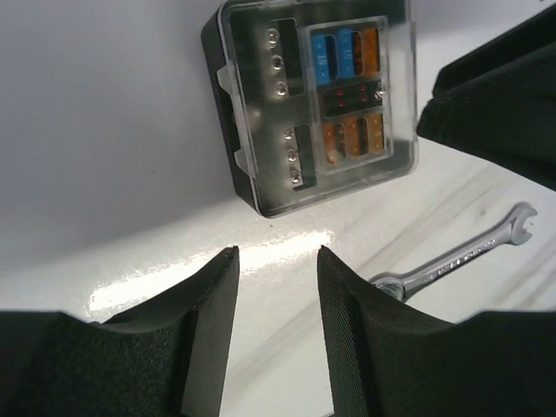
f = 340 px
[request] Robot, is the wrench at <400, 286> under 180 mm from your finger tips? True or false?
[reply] true
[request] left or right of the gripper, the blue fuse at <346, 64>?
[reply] right
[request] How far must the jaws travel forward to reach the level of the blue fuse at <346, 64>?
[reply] 57 mm
